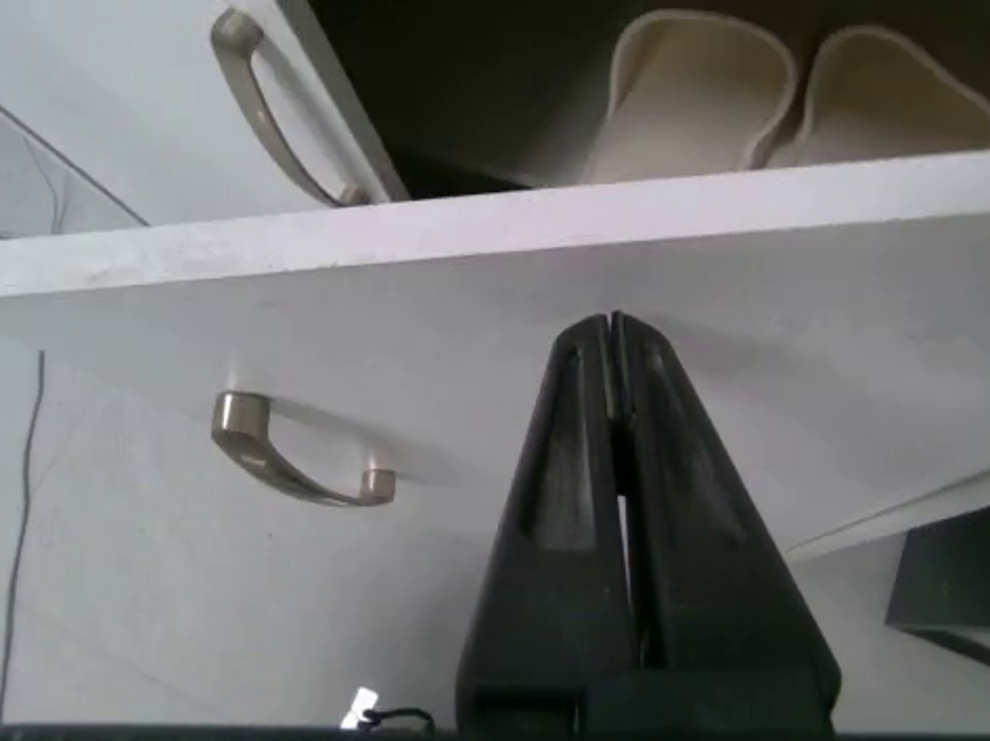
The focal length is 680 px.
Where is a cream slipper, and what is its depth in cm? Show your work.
Location: (675, 139)
Edges: (611, 88), (777, 131)
Size in the image = √((777 − 611)² + (131 − 88)²) = 171 px
Actual size ≈ 9.3 cm
Distance from the camera = focal length × actual size / size in the image = 680 × 9.3 / 171 = 37.0 cm
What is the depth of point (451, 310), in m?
0.170
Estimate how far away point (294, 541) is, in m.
1.006
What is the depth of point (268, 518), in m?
1.019
